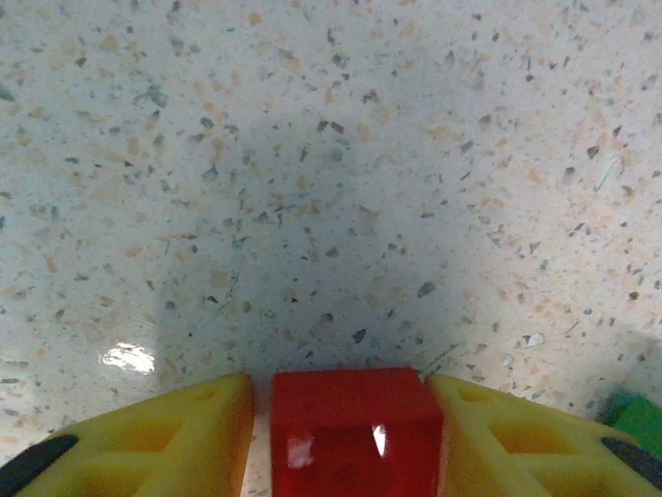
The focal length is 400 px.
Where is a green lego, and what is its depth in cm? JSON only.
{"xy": [636, 419], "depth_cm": 9.8}
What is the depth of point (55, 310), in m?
0.084
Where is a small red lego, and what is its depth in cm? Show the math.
Pixel: (357, 430)
Opposite edges: (270, 432), (442, 432)
Span in pixels = 442 − 270 = 172 px
Real span ≈ 3.2 cm
Distance = focal length × real span ÷ span in pixels = 400 × 3.2 ÷ 172 = 7.4 cm
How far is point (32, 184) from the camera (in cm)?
7.9
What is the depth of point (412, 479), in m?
0.076
